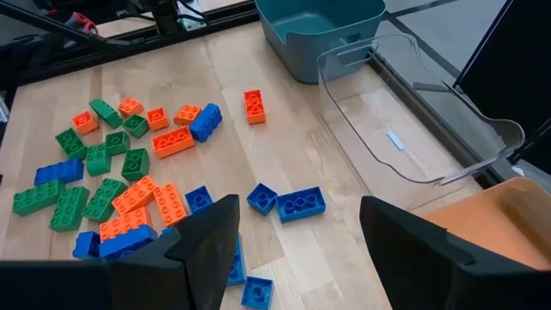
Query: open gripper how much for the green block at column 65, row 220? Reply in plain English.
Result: I'd put it at 37 mm.
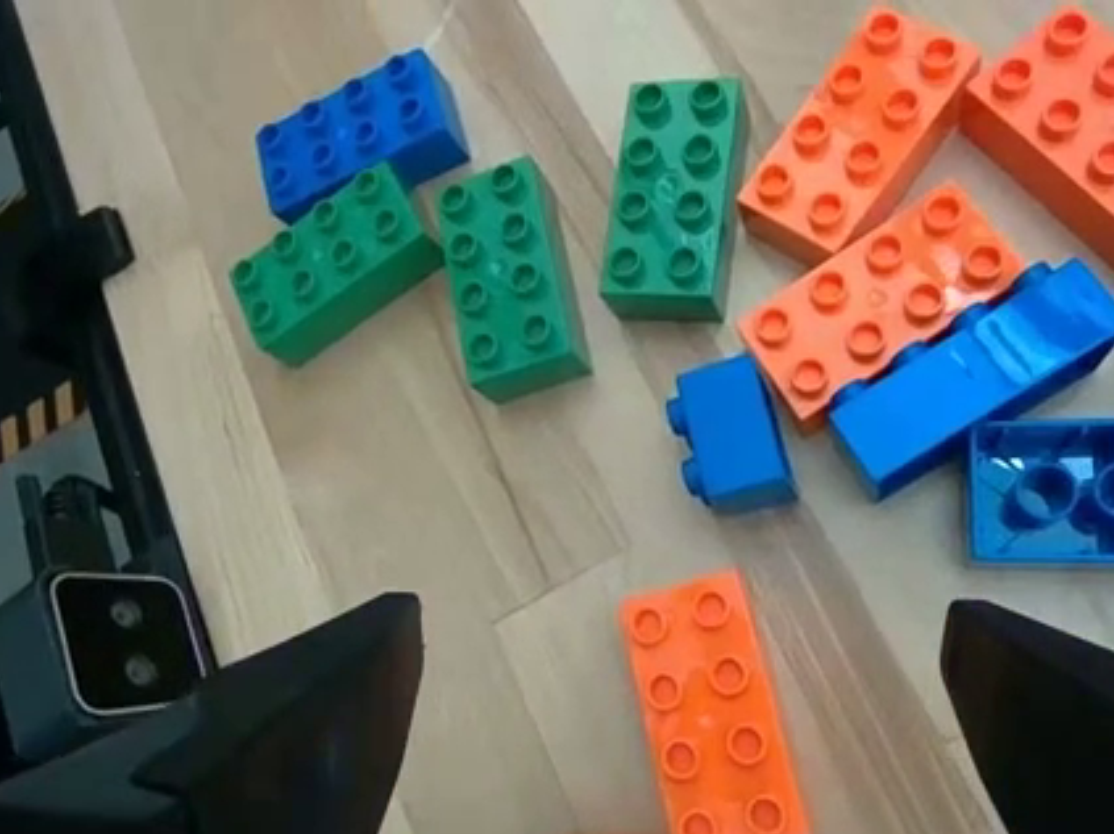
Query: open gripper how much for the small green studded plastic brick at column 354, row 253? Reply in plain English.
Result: I'd put it at 36 mm.
